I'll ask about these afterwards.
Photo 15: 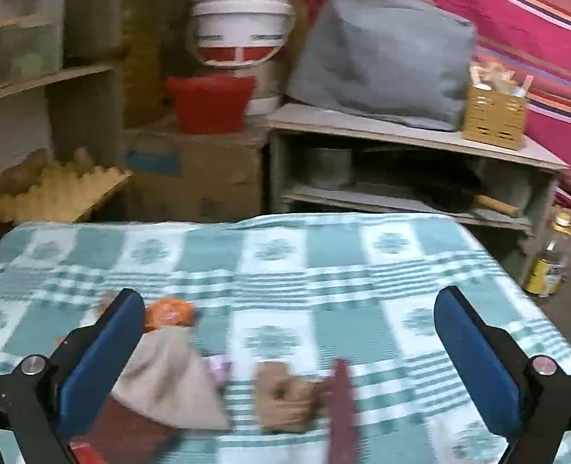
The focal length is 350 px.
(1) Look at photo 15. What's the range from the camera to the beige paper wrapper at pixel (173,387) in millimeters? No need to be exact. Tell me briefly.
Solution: 225 mm or so.
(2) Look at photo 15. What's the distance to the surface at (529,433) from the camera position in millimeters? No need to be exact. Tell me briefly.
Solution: I'd say 47 mm.
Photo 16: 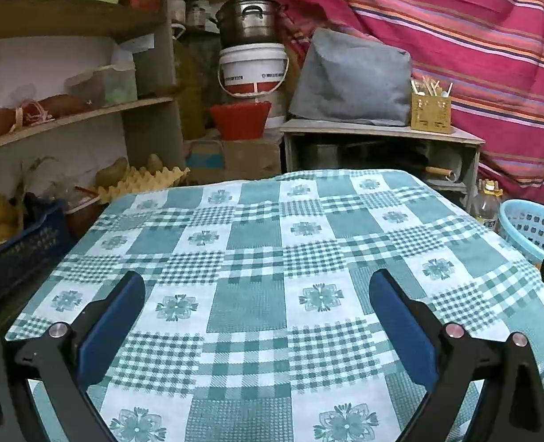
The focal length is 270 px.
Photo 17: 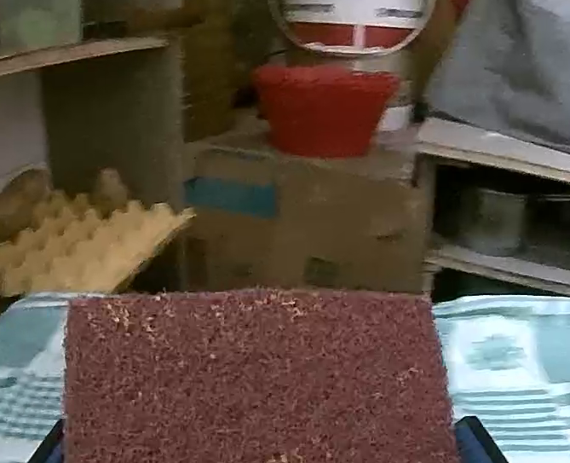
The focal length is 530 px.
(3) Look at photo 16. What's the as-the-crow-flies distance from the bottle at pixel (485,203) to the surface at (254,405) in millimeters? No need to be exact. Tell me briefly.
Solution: Around 1316 mm, point to point.
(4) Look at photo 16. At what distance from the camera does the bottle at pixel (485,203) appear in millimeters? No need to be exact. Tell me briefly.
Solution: About 993 mm.
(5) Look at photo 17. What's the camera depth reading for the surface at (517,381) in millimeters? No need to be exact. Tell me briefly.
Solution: It's roughly 363 mm from the lens.
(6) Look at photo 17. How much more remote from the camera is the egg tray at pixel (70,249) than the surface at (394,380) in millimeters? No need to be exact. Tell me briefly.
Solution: Around 552 mm, I think.
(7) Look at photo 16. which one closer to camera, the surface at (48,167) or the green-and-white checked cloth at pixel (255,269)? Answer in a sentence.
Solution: The nearer one is the green-and-white checked cloth at pixel (255,269).
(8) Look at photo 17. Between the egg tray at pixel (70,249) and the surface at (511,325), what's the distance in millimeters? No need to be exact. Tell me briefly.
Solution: ~537 mm
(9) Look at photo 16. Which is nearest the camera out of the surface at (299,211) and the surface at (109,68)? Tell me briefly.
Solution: The surface at (299,211) is nearer.
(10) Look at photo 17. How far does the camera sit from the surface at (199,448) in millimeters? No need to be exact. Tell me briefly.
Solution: Somewhere near 92 mm.
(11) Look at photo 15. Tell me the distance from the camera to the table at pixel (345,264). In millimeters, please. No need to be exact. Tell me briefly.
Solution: That's 437 mm.
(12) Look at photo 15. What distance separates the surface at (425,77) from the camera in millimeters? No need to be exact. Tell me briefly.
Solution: 747 mm from the camera.
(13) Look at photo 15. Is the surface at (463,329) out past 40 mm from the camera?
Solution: yes
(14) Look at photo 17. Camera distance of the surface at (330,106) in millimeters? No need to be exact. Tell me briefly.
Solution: Depth: 761 mm.
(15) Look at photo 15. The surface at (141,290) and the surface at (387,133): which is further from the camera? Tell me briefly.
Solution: The more distant is the surface at (387,133).
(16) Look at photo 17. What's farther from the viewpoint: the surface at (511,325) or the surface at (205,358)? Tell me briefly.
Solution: That's the surface at (511,325).
